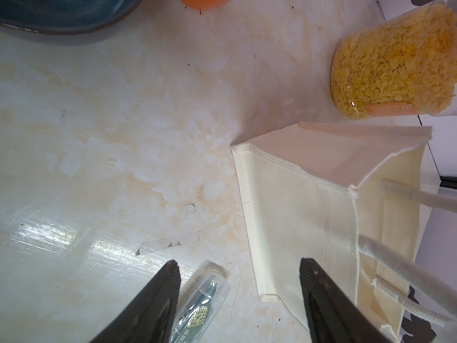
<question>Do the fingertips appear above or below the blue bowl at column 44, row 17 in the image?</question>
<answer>In the image, the fingertips are below the blue bowl at column 44, row 17.</answer>
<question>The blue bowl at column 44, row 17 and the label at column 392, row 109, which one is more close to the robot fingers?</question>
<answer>Pretty sure it's the blue bowl.</answer>
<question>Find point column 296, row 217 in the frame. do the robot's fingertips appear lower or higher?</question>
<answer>The robot's fingertips are lower in the frame.</answer>
